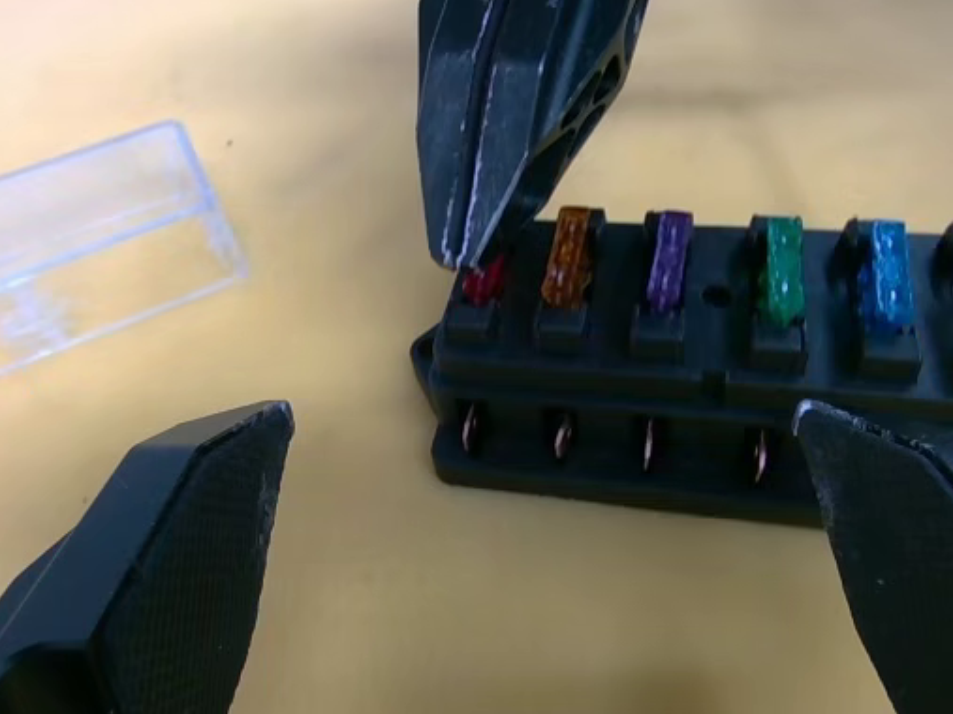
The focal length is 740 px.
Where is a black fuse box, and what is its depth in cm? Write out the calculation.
Location: (606, 401)
Edge pixels: (733, 515), (742, 228)
Apparent span = √((742 - 733)² + (515 - 228)²) = 287 px
Actual span ≈ 5.2 cm
Distance = focal length · actual span / apparent span = 740 · 5.2 / 287 = 13.4 cm
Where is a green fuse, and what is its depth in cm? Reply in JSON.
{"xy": [781, 284], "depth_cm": 12.0}
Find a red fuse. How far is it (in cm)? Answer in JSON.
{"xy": [568, 273], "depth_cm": 12.5}
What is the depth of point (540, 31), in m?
0.101
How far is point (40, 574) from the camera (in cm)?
6.1
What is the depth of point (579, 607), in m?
0.120
